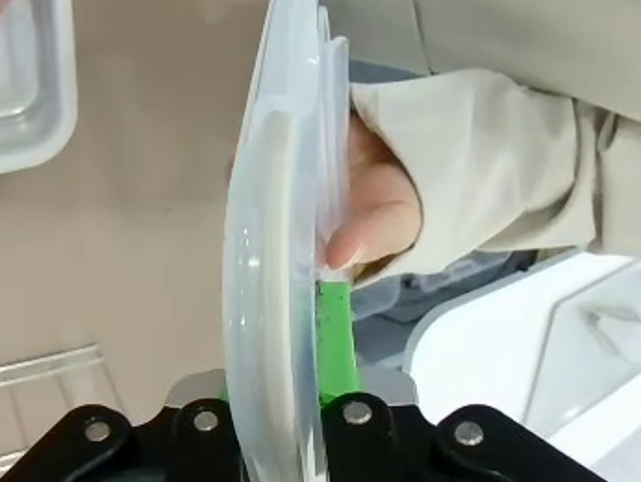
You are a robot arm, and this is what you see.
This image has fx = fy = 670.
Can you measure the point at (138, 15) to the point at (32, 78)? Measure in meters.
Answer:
Best guess: 0.078 meters.
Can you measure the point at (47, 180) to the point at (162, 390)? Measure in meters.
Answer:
Best guess: 0.204 meters.
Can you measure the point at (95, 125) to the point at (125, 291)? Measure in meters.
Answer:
Best guess: 0.128 meters.
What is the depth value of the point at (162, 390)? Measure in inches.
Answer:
Estimated at 20.9 inches.
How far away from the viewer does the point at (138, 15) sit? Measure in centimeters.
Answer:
Approximately 40.0 centimeters.
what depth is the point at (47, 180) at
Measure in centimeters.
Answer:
The depth is 41.5 centimeters.
